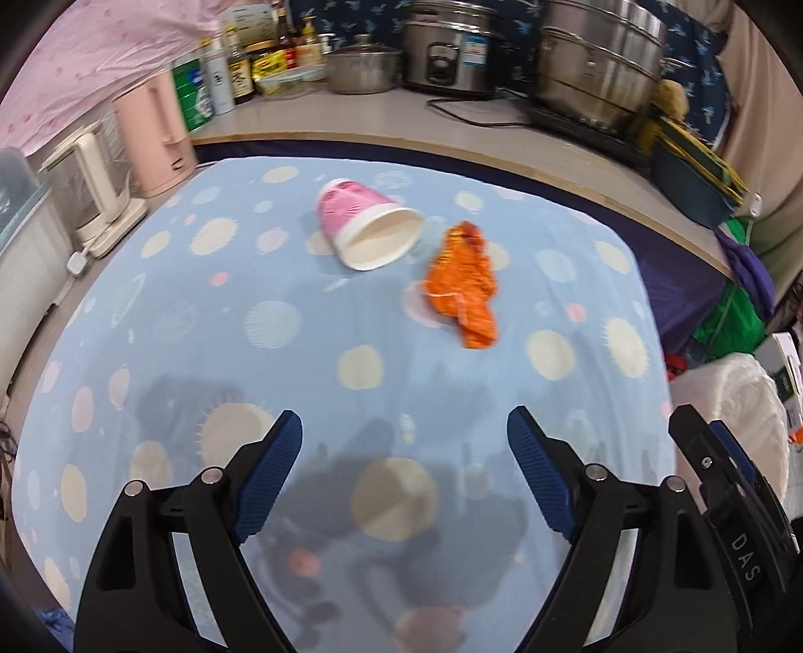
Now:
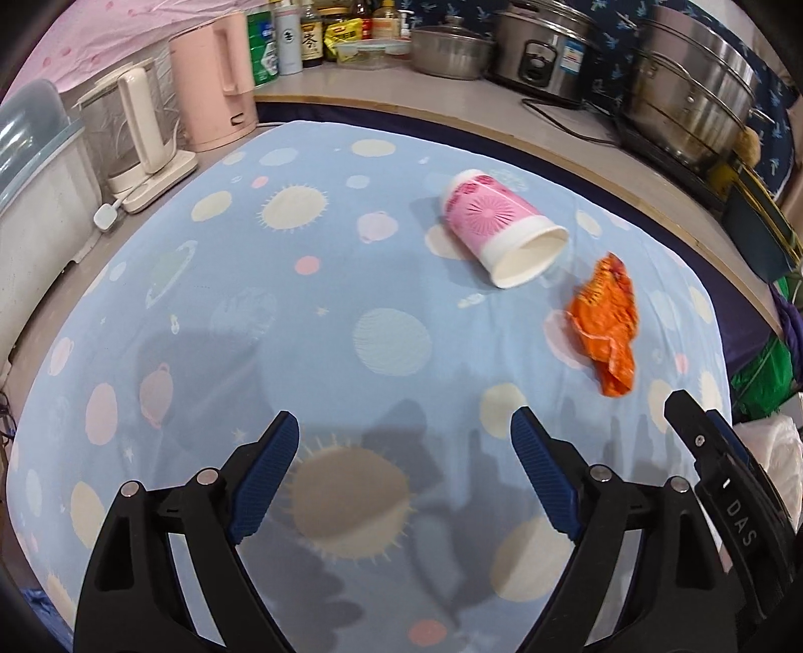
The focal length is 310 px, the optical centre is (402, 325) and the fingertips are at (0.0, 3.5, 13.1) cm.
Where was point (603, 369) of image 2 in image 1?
[459, 324]
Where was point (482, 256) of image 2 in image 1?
[336, 247]
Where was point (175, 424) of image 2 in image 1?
[131, 404]
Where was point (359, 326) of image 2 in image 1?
[249, 316]
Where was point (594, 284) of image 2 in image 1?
[444, 250]
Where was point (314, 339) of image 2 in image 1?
[220, 330]
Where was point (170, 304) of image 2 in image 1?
[128, 322]
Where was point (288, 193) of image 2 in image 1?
[210, 225]
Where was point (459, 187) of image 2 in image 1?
[323, 196]
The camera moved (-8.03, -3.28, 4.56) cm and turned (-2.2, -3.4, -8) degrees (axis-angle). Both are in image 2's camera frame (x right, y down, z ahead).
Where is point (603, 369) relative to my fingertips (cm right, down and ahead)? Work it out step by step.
Same point in image 1: (459, 324)
Lens distortion: too large to triangulate
Depth by eye ≈ 17.8 cm
Right of the camera ≈ 13.7 cm
Down from the camera ≈ 3.0 cm
From the fingertips = (right, down, depth) - fingertips = (13.7, 3.0, 17.8) - (0.0, 3.5, 13.1) = (13.7, -0.5, 4.7) cm
Is that point where the fingertips would close? no
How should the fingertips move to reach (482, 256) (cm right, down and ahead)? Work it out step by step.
Same point in image 1: (336, 247)
Lens distortion: small
Corrected for the turn = (336, 247) rotated by (2.2, 3.4, 8) degrees = (367, 228)
Disparity in x = 367 - 482 = -115 px
Pixels from centre = 367 - 402 = -35 px
Depth = (focal length × move right - pixels from centre × move ahead) / disparity = (310 × (-8.03) - (-35) × 4.56) / (-115) = (-2489.3 - (-159.6)) / (-115) = -2329.7 / (-115) = 20.3 cm
Right of the camera ≈ 5.5 cm
Down from the camera ≈ -4.7 cm
From the fingertips = (right, down, depth) - fingertips = (5.5, -4.7, 20.3) - (0.0, 3.5, 13.1) = (5.5, -8.2, 7.2) cm
Is that point where the fingertips would close? no
